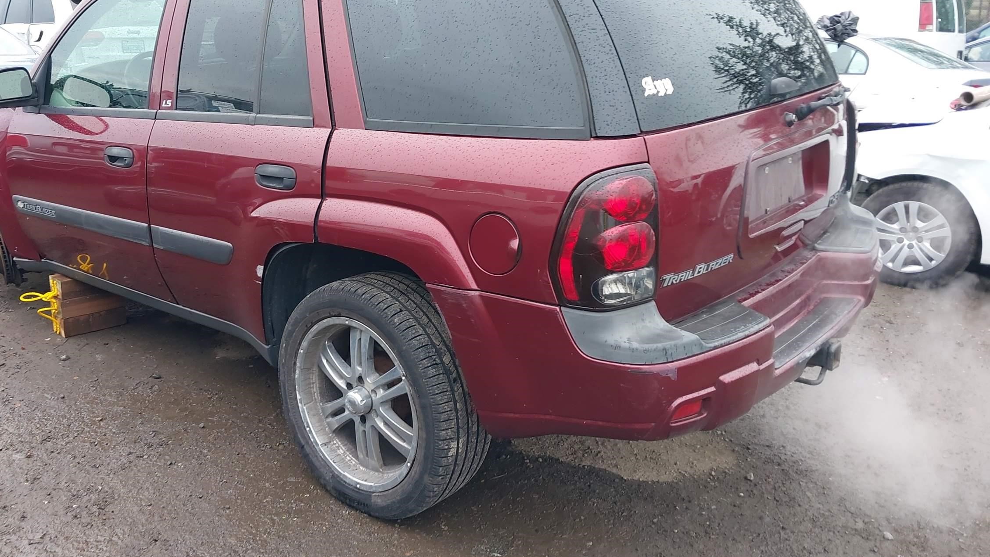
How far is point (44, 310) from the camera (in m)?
4.426
